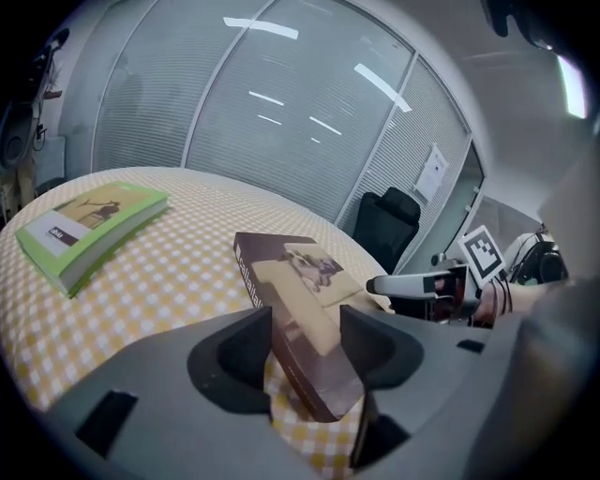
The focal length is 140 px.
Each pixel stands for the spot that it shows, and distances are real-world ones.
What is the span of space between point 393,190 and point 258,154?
0.881 meters

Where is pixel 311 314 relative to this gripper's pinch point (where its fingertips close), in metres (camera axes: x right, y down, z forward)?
(0.003, 0.023, 0.025)

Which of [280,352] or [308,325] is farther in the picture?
[308,325]

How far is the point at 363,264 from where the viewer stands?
15.56 inches

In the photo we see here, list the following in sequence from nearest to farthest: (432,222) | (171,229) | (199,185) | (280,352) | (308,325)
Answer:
(280,352), (308,325), (171,229), (199,185), (432,222)

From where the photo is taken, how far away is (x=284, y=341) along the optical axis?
0.101 m

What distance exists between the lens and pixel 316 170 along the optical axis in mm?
825

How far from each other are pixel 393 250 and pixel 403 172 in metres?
0.615

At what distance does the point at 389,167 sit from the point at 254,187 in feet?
3.072

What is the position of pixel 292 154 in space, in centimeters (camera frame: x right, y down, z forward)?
(-5.0, -50.5, 75.8)

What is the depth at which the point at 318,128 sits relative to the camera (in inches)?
27.70

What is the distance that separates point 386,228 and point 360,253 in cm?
59.8

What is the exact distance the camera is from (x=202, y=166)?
689mm

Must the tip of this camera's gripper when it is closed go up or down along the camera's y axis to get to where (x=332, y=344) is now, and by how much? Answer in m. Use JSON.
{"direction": "down", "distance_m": 0.043}

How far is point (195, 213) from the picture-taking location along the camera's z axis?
0.831 feet

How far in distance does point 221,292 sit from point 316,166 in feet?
2.832

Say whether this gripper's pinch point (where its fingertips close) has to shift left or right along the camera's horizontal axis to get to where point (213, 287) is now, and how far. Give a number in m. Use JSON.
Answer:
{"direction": "left", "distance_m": 0.109}

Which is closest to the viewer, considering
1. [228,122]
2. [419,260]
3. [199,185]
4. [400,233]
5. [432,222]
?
[199,185]

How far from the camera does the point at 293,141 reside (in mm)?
721

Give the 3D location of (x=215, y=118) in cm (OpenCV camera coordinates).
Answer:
(-48.4, -68.2, 57.5)

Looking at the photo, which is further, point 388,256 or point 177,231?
point 388,256

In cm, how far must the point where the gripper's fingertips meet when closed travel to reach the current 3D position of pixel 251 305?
7.7

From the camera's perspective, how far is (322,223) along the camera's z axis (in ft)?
1.993

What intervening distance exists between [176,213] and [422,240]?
6.269ft

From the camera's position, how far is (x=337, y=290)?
187 millimetres

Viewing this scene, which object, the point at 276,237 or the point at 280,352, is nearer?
the point at 280,352

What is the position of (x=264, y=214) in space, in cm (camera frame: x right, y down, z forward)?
(-10.9, -7.7, 41.2)
